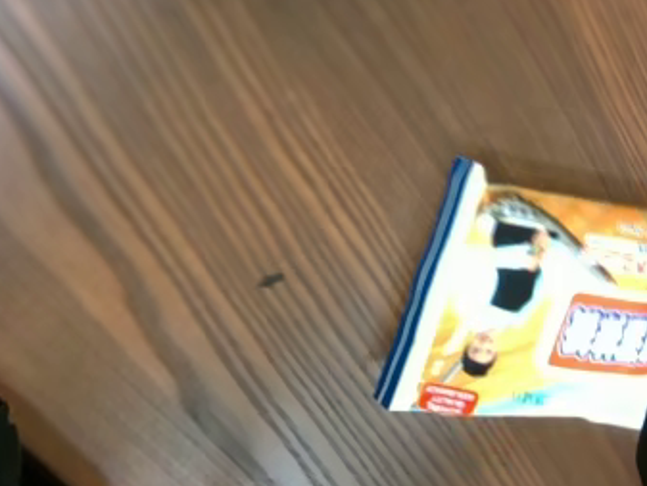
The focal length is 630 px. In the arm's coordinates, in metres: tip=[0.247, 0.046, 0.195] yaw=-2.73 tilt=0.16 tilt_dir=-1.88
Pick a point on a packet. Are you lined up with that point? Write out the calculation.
Packet: at (590, 304)
Where the gripper would land: (280, 132)
Offset right in the picture ≈ 0.148 m
Offset up in the picture ≈ -0.079 m
Picture right, in the arm's axes = (cos(yaw), sin(yaw)) = (cos(-2.73), sin(-2.73)) = (-0.916, -0.400)
Picture up, in the arm's axes = (-sin(yaw), cos(yaw)) = (0.400, -0.916)
Move = offset right × picture right + offset up × picture up = 0.148 × (-0.916, -0.400) + (-0.079) × (0.400, -0.916) = (-0.167, 0.013) m
New position = tip + move = (0.247, 0.046) + (-0.167, 0.013) = (0.080, 0.059) m
Length of the move = √((-0.167)² + 0.013²) = 0.168 m
Lined up (within 0.02 m)? 0.168 ≥ 0.02, so no
